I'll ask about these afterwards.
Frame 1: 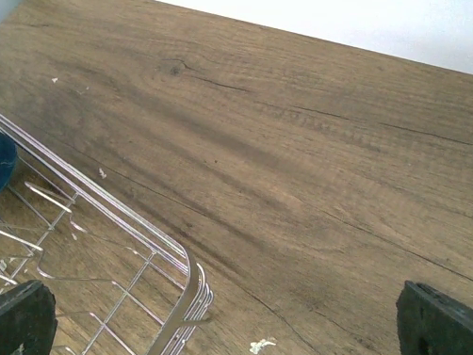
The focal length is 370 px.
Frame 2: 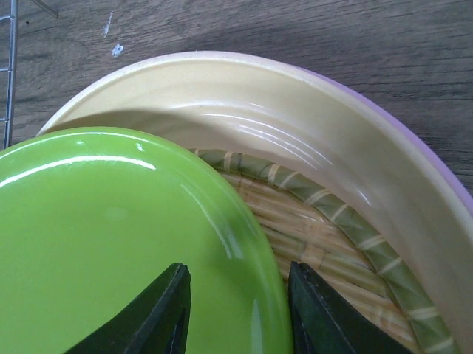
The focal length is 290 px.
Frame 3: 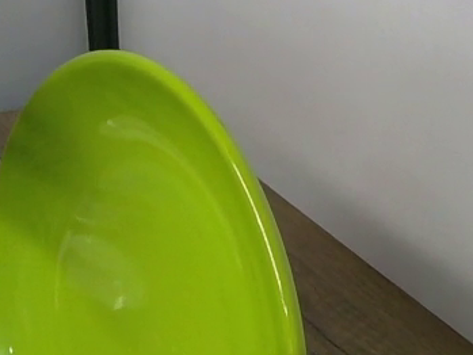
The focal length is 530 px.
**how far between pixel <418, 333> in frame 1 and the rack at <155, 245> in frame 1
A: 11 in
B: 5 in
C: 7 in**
A

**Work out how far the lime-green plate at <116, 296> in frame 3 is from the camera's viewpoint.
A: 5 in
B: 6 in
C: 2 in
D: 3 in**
B

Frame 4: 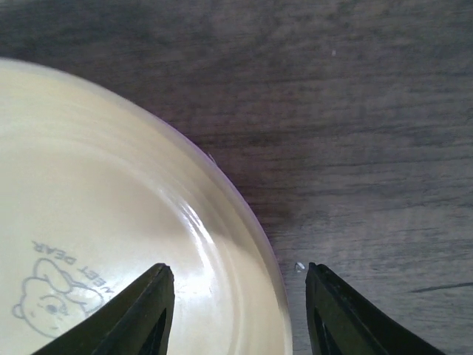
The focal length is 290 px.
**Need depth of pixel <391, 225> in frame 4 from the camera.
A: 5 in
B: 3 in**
A

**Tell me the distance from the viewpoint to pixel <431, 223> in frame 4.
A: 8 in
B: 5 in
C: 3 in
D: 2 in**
B

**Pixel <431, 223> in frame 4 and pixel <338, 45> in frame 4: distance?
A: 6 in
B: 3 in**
B

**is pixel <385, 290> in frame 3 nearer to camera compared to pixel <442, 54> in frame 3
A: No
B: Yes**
A

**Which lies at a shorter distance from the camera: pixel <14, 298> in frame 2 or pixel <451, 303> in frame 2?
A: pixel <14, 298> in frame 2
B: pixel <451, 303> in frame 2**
B

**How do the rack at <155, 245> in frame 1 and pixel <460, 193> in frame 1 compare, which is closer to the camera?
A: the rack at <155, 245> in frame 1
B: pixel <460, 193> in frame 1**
B

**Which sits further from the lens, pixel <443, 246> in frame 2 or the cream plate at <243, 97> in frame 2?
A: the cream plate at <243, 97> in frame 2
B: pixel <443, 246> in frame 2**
A

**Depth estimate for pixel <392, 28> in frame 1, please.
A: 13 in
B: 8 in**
A

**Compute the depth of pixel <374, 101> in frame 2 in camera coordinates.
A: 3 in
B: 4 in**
B

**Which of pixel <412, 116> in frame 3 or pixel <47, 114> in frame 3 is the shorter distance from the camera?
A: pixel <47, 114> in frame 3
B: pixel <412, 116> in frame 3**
A

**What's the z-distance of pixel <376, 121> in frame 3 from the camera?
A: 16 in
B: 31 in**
A

